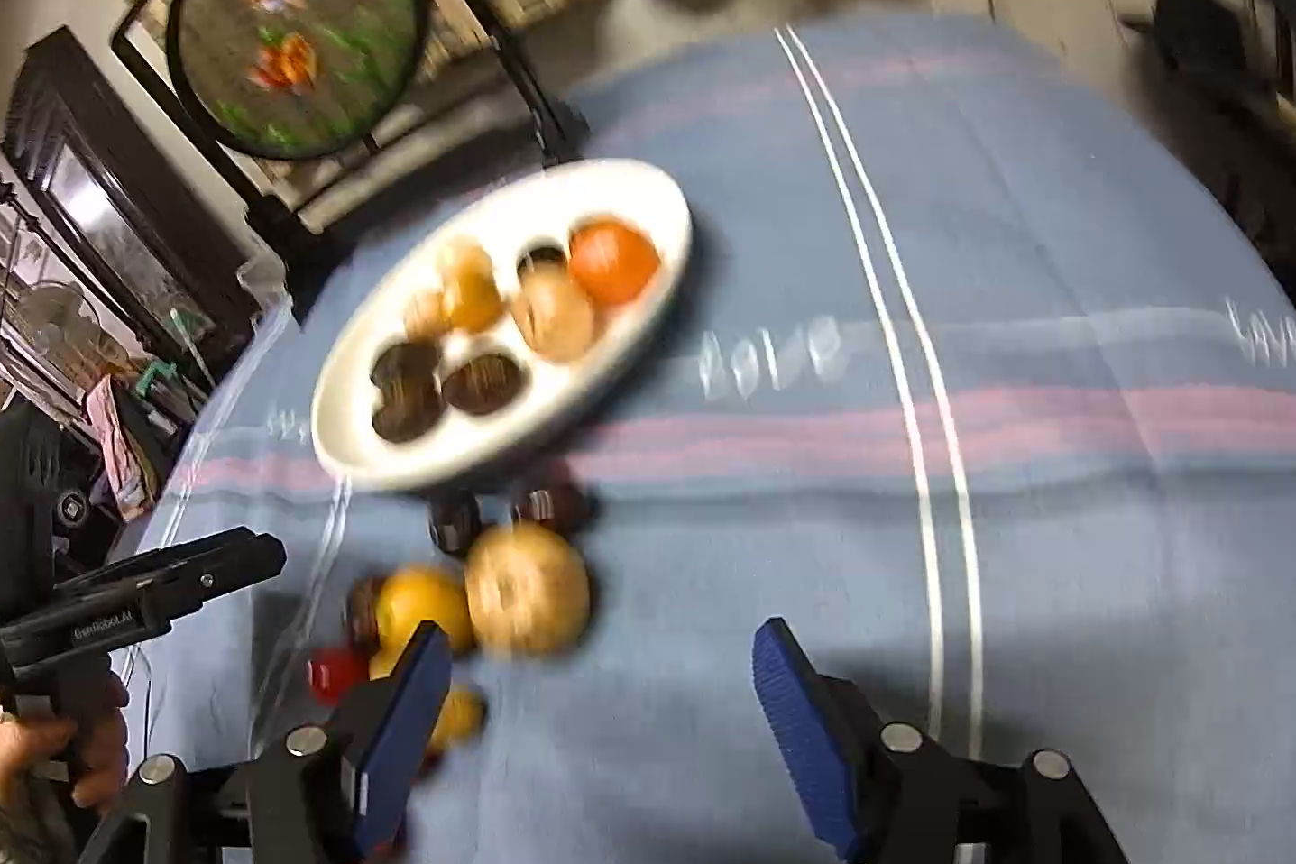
the pale round fruit at x=529, y=600 grasp width (cm) = 4.3
Distance (the plate at x=534, y=209, the pale round fruit at x=529, y=600) (cm) = 29.7
larger camera distance the pale round fruit at x=529, y=600 or the plate at x=534, y=209 = plate
